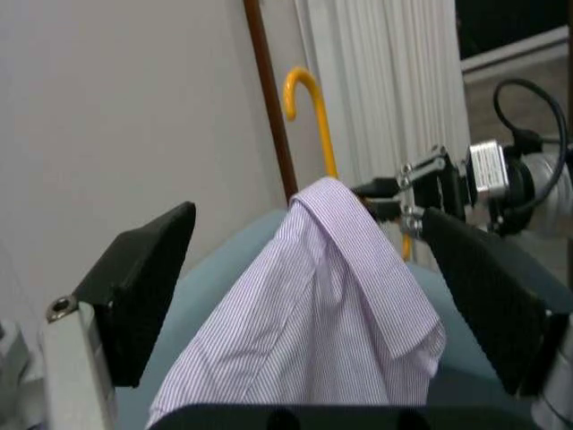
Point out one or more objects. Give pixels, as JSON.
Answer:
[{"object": "collar", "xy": [339, 202]}]

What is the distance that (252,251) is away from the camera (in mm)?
854
